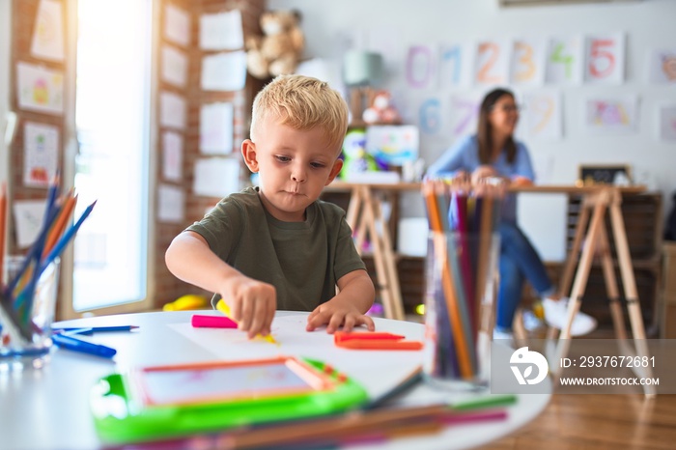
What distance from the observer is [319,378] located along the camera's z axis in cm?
50

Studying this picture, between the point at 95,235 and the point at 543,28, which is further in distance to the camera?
the point at 543,28

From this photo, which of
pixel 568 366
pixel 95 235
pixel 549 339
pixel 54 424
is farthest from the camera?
pixel 95 235

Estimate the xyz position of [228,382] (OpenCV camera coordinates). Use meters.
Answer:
(-0.09, 0.12, 0.50)

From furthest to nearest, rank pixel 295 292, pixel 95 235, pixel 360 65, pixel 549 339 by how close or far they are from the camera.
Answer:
pixel 360 65, pixel 95 235, pixel 549 339, pixel 295 292

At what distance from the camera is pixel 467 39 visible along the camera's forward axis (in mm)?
4047

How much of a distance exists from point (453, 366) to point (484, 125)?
2.60m

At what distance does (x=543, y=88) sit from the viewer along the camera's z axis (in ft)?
13.0

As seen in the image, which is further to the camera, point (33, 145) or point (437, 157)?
point (437, 157)

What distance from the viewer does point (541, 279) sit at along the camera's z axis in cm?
277

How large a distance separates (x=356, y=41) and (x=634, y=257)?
7.22 feet

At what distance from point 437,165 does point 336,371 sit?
8.19 feet

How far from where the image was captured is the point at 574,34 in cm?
391

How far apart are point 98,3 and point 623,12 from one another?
9.88 feet

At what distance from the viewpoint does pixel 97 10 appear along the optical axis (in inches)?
127

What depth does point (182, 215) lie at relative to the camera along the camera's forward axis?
3.88m

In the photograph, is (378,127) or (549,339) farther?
(378,127)

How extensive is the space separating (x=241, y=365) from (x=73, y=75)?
9.10ft

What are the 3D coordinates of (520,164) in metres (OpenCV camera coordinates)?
(0.84, -0.28, 2.94)

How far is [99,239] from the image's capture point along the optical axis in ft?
10.7

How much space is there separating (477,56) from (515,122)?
1235 millimetres

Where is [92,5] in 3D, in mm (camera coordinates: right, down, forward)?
(-1228, -1098, 3174)

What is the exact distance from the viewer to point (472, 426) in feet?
1.39
